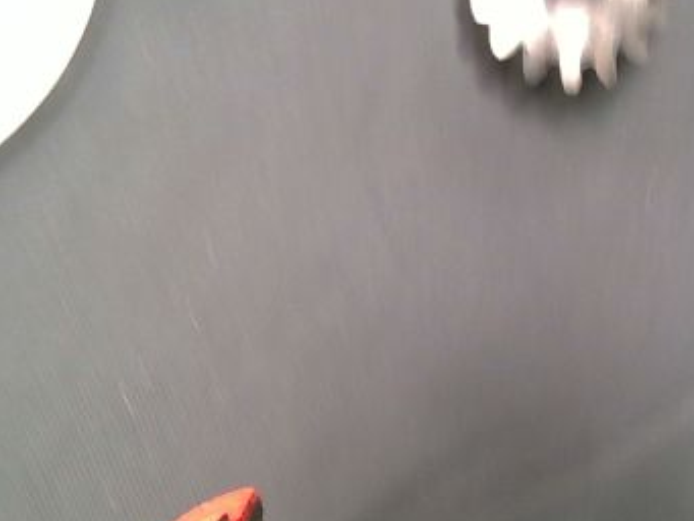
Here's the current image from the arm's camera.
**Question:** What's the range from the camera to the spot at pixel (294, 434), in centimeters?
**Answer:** About 16.6 cm

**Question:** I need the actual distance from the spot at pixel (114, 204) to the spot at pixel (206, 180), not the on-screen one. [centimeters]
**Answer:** About 1.9 cm

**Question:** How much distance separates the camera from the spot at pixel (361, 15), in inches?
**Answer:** About 6.8 in

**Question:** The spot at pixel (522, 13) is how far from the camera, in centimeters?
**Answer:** About 16.9 cm

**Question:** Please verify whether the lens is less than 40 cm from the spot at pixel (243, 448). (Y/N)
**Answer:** Y

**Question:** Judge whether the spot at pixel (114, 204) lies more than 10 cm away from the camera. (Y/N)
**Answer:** Y

